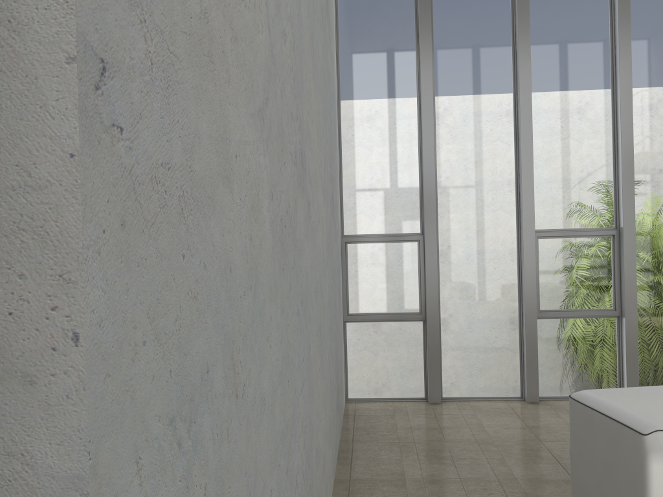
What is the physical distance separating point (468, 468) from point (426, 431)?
80 cm

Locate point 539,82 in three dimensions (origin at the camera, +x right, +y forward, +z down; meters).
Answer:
(1.99, 5.48, -1.58)

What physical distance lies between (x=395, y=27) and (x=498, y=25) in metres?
0.97

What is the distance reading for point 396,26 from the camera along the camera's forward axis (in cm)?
556

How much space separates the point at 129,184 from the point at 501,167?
5.26m

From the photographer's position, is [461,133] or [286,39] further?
[461,133]

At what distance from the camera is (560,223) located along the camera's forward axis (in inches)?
216

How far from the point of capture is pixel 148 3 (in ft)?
2.31

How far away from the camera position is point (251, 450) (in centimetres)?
123

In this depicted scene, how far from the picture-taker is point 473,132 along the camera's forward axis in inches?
217

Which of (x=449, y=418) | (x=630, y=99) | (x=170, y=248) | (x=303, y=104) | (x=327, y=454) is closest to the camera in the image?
(x=170, y=248)

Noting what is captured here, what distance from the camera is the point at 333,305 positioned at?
4.19 meters

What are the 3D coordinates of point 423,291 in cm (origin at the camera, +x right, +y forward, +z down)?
(88, 553, 41)

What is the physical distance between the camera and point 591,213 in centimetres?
546

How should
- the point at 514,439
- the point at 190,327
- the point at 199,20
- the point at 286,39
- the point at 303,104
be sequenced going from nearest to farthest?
the point at 190,327, the point at 199,20, the point at 286,39, the point at 303,104, the point at 514,439

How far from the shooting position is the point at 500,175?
5.51 metres

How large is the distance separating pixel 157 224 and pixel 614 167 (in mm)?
5587

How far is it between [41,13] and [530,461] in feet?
13.7

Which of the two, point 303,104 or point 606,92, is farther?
point 606,92

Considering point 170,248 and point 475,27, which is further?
point 475,27

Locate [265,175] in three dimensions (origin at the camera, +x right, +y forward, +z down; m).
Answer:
(-0.17, 1.50, -0.19)

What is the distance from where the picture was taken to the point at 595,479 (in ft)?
9.40

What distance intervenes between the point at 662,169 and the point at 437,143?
83.5 inches
